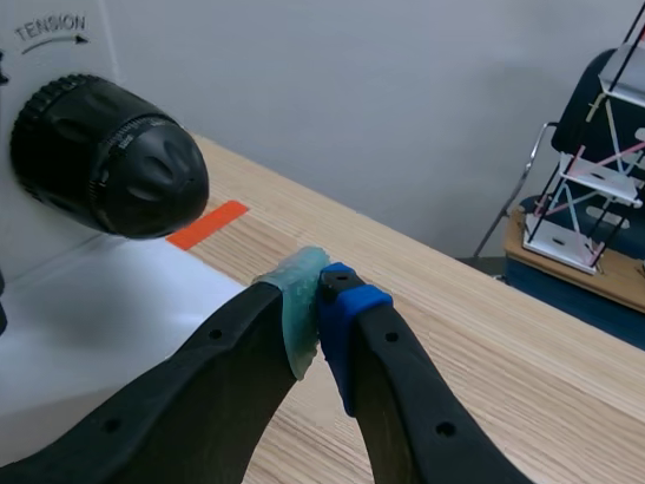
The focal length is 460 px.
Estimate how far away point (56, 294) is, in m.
0.20
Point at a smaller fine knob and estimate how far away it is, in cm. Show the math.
Pixel: (176, 171)
Opposite edges: (79, 222), (143, 100)
Size in pixels = sqrt((143 - 79)^2 + (222 - 100)^2) = 138 px
Physical size: about 5.3 cm
Depth = focal length * physical size / size in pixels = 460 * 5.3 / 138 = 17.7 cm
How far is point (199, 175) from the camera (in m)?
0.18
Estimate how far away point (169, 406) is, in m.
0.07
